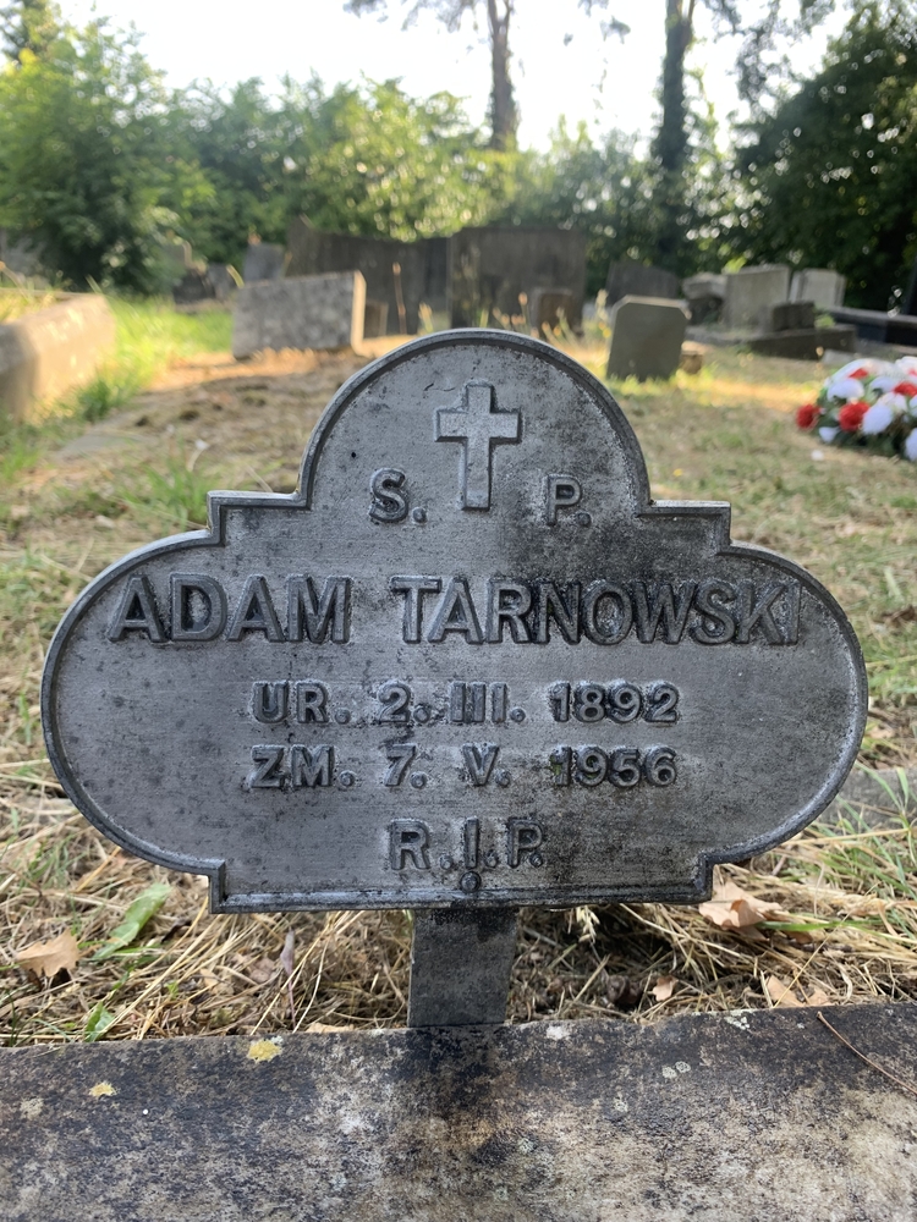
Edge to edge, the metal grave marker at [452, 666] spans 31.0 centimetres.
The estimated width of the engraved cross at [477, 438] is 3.1 centimetres.
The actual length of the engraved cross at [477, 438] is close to 4.8 centimetres.
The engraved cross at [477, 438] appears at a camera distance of 49.4 centimetres.
